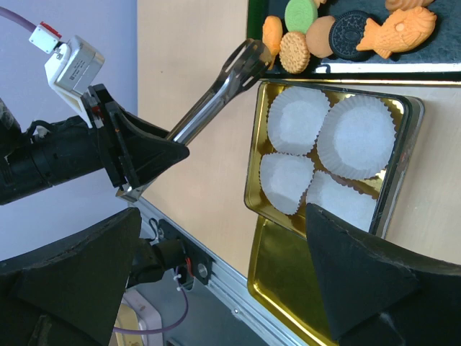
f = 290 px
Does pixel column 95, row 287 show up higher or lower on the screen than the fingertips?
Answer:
Lower.
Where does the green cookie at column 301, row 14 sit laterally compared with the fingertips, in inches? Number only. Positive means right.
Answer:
3.4
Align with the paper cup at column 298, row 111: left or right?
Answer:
right
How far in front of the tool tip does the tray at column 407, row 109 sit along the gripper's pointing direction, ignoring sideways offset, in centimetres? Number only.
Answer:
11.4
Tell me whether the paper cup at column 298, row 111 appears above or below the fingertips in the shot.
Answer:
Above.
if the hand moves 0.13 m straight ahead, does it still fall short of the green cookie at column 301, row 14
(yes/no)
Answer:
Yes.
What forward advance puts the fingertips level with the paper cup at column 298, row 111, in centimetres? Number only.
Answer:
21.4
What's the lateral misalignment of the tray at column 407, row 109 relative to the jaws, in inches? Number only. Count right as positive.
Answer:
6.1
